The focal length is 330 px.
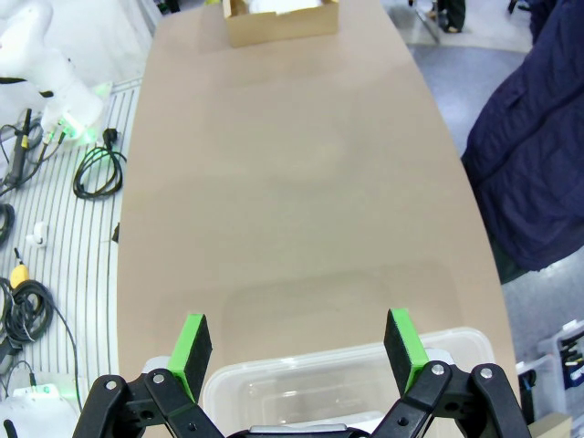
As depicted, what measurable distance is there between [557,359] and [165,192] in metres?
1.576

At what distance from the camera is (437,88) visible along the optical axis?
174.7 cm

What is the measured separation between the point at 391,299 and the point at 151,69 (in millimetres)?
695

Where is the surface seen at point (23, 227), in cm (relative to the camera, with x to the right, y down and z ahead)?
(-73.0, 0.4, 69.3)

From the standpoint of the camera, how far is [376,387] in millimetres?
408

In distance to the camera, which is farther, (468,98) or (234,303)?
(468,98)

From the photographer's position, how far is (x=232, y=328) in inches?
17.65

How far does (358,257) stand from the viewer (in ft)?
1.554

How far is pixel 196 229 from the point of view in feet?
1.667

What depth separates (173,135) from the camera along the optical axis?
584 millimetres

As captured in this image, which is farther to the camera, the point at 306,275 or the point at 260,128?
the point at 260,128

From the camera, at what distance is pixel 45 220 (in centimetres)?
69.6

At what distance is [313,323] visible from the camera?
1.455ft

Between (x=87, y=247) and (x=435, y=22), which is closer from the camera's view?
(x=87, y=247)

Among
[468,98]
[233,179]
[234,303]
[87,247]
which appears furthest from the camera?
[468,98]

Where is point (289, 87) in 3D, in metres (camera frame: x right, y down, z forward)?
(-0.005, -0.269, 0.607)

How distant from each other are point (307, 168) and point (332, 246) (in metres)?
0.138

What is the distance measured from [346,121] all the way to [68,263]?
674 mm

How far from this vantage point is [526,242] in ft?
1.768

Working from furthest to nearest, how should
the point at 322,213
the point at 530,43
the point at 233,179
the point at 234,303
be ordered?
the point at 530,43
the point at 233,179
the point at 322,213
the point at 234,303

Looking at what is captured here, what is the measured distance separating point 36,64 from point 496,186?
3.402 feet

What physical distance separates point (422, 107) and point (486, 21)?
248.1cm

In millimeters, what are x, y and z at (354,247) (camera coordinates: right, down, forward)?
(91, 32, 479)
